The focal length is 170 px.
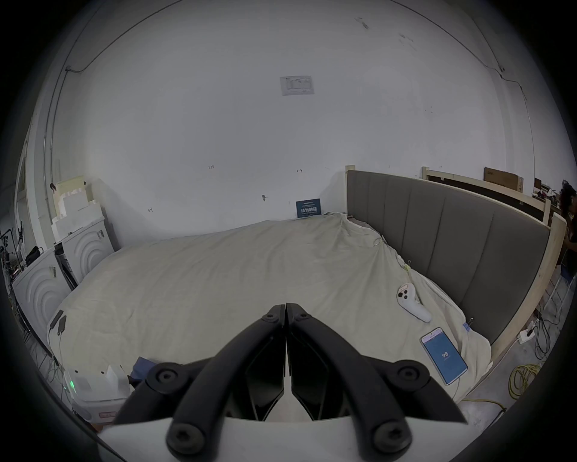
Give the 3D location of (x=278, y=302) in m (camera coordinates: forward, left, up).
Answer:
(0.482, 0.031, -0.213)

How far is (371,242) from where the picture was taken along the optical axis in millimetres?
682

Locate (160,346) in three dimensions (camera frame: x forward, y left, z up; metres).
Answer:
(0.322, 0.366, -0.328)

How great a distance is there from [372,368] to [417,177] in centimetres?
170.5

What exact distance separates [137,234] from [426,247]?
198.6cm

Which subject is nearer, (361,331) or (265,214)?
(361,331)

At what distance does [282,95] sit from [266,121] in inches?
8.98

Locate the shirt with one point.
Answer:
[142,366]

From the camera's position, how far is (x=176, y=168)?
3.399 ft

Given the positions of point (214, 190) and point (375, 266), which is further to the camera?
point (214, 190)

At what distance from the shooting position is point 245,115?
960 mm

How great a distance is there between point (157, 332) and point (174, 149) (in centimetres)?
118.7

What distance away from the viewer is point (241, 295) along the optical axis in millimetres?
526

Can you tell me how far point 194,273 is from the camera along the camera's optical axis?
65.9 centimetres

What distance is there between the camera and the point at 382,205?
0.681 metres

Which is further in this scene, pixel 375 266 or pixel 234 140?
pixel 234 140

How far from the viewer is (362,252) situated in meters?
0.639

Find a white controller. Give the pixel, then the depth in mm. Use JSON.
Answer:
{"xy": [413, 301], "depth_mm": 348}

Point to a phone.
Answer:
(442,355)

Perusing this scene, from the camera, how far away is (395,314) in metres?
0.360
